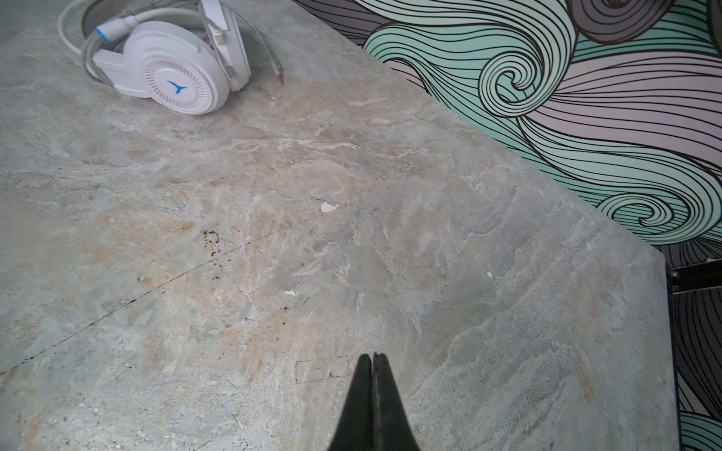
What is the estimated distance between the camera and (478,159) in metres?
0.46

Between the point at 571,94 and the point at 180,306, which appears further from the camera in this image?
the point at 571,94

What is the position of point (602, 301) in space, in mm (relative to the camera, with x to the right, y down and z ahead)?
(366, 118, 402)

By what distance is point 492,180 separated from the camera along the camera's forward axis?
443 millimetres

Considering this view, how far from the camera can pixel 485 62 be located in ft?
1.42

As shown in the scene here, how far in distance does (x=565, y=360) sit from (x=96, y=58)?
0.67m

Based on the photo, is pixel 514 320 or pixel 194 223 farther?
pixel 514 320

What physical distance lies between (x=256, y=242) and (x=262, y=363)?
124 millimetres

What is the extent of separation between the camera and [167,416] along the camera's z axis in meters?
0.23

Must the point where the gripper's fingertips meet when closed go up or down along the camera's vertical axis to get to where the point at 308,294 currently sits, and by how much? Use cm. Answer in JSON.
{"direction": "down", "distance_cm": 2.9}

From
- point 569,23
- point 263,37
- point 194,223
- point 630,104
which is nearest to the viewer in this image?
point 194,223

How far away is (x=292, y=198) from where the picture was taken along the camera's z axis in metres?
0.34

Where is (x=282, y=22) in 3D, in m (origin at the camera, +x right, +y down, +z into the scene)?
(-0.164, -0.343, 0.466)

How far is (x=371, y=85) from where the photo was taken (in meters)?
0.46

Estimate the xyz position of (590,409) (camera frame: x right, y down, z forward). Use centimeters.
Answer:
(28.1, 22.6, 32.6)

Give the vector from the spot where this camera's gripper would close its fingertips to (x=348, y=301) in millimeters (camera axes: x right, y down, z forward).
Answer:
(-26, 39, 207)

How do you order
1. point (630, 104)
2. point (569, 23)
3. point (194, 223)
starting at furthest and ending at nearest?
point (630, 104) > point (569, 23) > point (194, 223)

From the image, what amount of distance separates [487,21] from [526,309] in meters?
0.41

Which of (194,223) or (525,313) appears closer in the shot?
(194,223)

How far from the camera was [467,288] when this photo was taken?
34.9 cm

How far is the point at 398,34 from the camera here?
47.1 cm

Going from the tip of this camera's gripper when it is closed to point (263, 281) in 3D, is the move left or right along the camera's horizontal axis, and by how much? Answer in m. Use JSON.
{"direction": "left", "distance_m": 0.121}

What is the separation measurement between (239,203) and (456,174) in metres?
0.33

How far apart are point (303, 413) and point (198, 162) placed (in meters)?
0.30

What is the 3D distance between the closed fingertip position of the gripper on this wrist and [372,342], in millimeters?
212

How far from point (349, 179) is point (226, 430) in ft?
0.96

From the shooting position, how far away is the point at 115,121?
315mm
